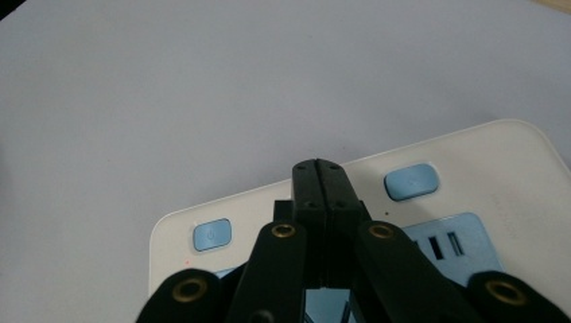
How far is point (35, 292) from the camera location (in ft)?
0.588

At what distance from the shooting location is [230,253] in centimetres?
12.0

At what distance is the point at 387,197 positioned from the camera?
112 mm

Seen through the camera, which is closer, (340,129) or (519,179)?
(519,179)

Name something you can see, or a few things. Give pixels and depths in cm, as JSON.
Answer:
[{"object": "blue power button", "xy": [210, 236], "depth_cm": 12.6}]

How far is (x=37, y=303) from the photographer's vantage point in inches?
6.94

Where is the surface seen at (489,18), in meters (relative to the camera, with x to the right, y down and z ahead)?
(0.112, -0.078, 0.158)

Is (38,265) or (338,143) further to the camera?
(38,265)

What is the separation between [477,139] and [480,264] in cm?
4.6

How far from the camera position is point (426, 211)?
106 mm

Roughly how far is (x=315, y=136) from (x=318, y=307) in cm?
9.7

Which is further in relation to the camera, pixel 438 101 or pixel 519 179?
pixel 438 101

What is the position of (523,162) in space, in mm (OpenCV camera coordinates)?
(85, 0, 103)

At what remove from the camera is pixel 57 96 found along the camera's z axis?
9.93 inches

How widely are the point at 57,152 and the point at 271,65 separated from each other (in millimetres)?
179

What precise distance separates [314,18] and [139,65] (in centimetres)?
14.3

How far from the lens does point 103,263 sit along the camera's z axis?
0.566ft

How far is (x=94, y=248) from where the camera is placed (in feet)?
0.586
